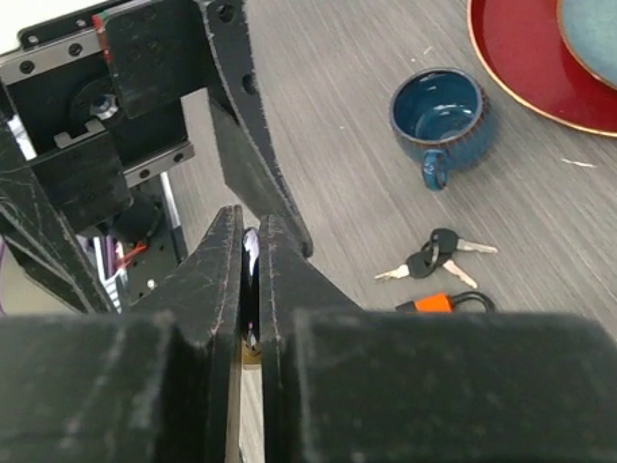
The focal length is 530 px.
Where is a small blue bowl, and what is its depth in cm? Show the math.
Position in the image: (443, 120)
Edge pixels: (415, 76), (472, 164)
Size in the image = sqrt((472 - 415)^2 + (164 - 76)^2) = 105 px
Actual size: about 9.2 cm
Distance = focal length * actual size / size in the image = 530 * 9.2 / 105 = 46.4 cm
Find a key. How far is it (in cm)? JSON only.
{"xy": [419, 267], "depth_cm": 45.3}
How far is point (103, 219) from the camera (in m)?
0.258
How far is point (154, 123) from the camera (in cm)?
26.4
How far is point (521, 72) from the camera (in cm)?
47.9
